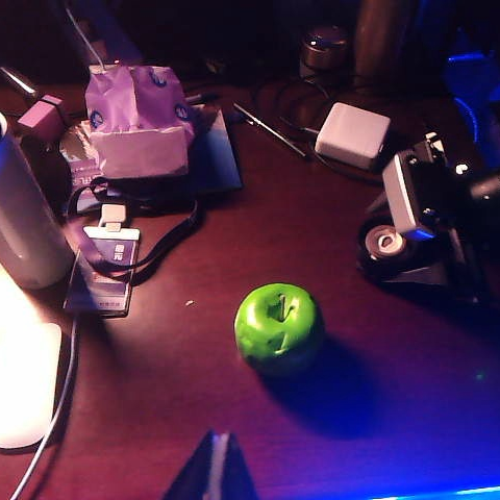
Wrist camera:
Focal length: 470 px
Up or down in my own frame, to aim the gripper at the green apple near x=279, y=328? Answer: It's down.
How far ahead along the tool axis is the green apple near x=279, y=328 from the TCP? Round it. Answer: About 10 in.
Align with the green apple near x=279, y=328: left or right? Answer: Right, as far as I can tell.
